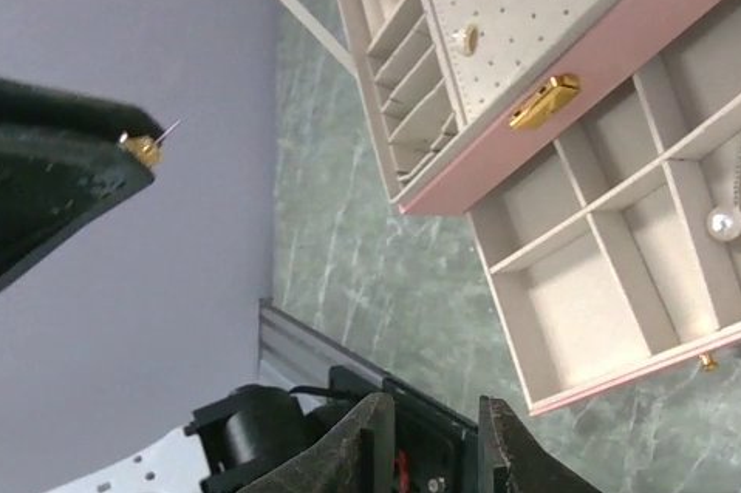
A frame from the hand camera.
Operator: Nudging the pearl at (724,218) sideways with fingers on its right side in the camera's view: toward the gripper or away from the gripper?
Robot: toward the gripper
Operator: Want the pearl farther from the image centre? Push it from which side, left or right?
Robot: left
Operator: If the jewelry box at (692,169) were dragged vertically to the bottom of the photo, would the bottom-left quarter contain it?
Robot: no
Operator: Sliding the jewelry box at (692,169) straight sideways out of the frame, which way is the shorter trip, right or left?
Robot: right
